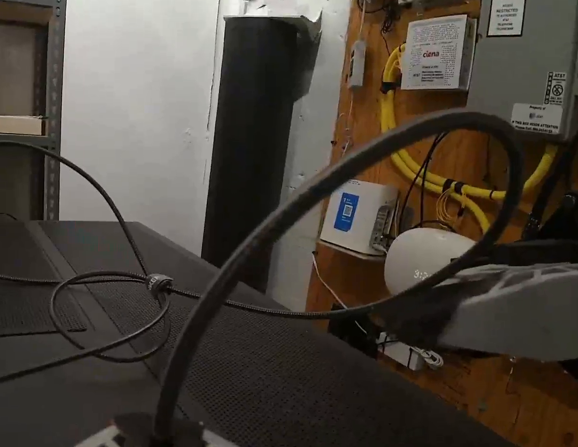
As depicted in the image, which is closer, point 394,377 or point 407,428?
point 407,428

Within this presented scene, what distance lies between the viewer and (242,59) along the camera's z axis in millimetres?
1673

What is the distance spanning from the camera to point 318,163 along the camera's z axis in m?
1.696

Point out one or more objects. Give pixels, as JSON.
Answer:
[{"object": "cable", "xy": [225, 268]}]

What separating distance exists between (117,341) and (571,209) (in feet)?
0.790

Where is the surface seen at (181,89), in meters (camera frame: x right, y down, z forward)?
(-0.387, -0.518, 1.791)

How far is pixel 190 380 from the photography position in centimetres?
24.9

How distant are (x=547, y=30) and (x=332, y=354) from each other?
2.874 feet

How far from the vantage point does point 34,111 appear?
4.902 feet

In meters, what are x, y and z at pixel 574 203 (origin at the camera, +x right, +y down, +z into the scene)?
(0.108, -0.009, 0.188)

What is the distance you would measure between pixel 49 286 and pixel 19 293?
0.032 metres

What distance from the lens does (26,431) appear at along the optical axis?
171 millimetres

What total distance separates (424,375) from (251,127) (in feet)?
3.229

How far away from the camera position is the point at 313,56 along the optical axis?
5.661ft

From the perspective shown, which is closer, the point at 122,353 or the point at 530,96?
the point at 122,353

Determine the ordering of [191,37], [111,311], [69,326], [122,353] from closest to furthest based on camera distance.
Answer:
1. [122,353]
2. [69,326]
3. [111,311]
4. [191,37]

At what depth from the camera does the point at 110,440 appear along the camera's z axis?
0.303 ft

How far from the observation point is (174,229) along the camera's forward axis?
1.877 metres
